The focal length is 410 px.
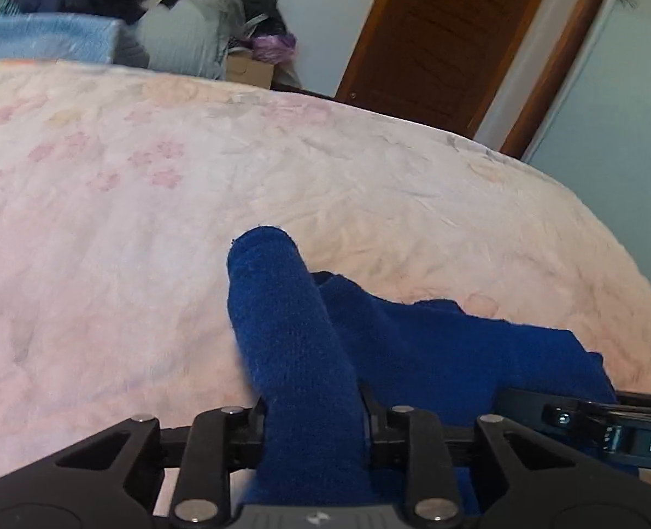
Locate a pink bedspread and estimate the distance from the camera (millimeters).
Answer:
(75, 213), 214 millimeters

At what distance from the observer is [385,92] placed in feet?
7.17

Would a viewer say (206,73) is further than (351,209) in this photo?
Yes

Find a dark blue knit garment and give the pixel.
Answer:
(410, 333)

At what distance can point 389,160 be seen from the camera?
0.42 metres

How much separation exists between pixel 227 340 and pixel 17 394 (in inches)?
4.06

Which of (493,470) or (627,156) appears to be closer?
(493,470)

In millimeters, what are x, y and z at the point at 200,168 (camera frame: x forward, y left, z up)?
(293, 94, 73)

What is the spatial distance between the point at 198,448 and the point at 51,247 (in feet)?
0.57

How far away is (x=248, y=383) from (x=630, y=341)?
38.4 cm

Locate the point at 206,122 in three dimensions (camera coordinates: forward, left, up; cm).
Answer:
(35.5, 11.0, 13.3)

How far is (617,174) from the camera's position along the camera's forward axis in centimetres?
87.3

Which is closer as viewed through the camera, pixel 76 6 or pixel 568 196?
pixel 568 196

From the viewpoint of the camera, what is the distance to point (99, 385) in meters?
0.15

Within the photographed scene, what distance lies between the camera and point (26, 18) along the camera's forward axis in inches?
19.43

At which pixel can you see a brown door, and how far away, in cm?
[448, 16], 190.4 cm

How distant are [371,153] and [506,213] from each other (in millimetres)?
168

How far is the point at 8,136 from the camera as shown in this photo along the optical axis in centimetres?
24.6

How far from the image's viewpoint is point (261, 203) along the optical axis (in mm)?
285

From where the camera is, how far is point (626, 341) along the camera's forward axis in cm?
32.7
